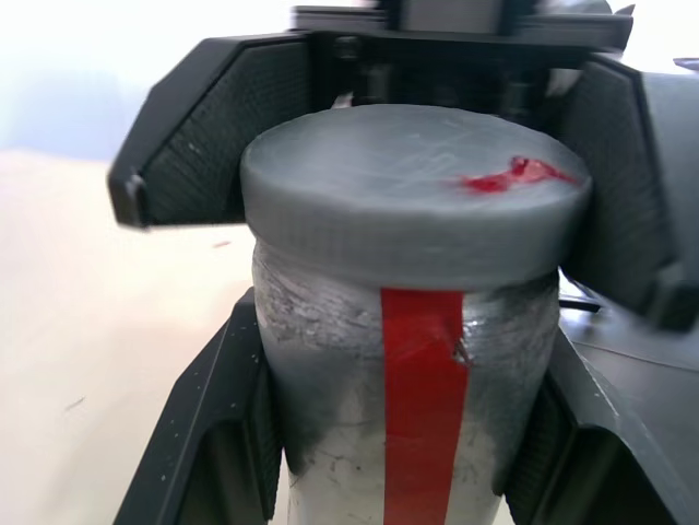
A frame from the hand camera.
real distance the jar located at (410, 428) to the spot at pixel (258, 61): 5.9cm
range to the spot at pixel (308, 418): 6.4cm
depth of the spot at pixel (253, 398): 6.0cm
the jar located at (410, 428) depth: 5.9cm
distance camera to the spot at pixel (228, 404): 5.9cm
